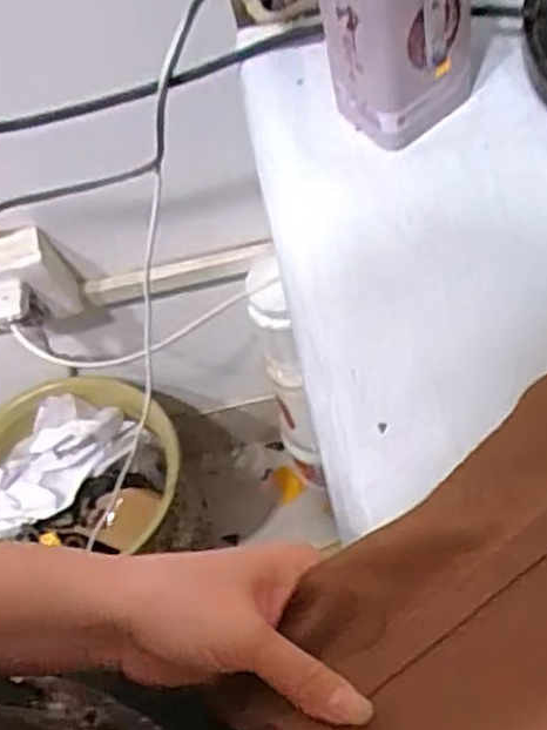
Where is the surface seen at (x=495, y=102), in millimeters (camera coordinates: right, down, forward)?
(142, -159, 518)

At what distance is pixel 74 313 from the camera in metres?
0.882

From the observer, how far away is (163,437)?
1.031 metres

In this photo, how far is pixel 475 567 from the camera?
1.139ft

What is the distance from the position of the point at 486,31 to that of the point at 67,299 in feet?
1.650

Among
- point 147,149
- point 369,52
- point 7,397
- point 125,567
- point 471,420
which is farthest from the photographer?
point 7,397

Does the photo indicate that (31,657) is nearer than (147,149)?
Yes

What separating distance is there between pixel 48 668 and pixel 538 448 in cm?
24.9

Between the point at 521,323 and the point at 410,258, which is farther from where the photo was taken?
the point at 410,258

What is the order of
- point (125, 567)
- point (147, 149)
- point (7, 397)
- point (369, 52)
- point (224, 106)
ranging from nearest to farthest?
1. point (125, 567)
2. point (369, 52)
3. point (147, 149)
4. point (224, 106)
5. point (7, 397)

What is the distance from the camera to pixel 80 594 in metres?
0.347

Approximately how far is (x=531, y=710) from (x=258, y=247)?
0.637 metres

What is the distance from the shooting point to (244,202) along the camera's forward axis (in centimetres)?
82.9

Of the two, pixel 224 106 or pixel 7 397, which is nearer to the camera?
pixel 224 106

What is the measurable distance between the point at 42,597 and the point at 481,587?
0.192m

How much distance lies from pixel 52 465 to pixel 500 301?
0.659 metres

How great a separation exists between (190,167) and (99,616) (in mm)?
527

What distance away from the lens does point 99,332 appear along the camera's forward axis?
0.971 metres

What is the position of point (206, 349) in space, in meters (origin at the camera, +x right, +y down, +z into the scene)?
(-0.070, -0.010, 0.953)

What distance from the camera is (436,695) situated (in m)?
0.320

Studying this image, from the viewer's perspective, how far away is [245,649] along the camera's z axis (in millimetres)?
318

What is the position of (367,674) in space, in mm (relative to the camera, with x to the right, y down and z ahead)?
(40, 136, 328)

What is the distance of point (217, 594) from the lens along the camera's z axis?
1.089ft
